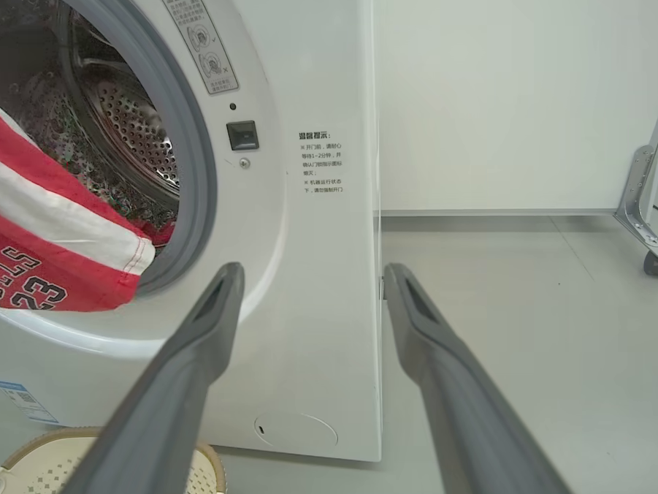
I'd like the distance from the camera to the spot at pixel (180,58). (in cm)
23.5 cm
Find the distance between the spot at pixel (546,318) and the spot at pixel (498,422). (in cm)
70.8 cm
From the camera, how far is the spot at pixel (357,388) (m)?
0.369 m
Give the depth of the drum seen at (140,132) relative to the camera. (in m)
0.617 m
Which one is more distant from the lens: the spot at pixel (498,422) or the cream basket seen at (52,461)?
the cream basket seen at (52,461)
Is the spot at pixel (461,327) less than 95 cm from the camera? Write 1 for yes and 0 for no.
1
